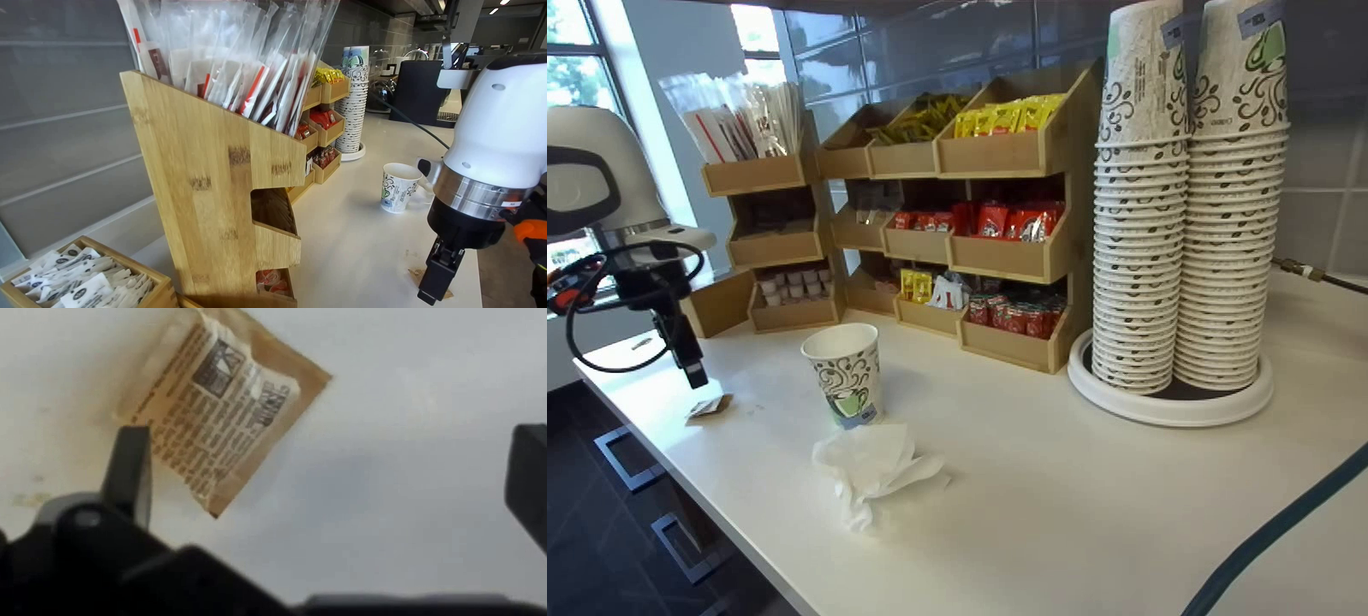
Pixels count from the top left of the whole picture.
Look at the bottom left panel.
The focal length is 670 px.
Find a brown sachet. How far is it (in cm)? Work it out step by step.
Position in the image: (226, 406)
Opposite edges: (149, 345), (273, 448)
Apparent size = sqrt((273 - 149)^2 + (448 - 345)^2) = 161 px
Physical size: about 4.8 cm
Distance = focal length * physical size / apparent size = 670 * 4.8 / 161 = 20.0 cm
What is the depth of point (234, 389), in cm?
19.1
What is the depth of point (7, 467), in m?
0.211
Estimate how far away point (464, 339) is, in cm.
19.3
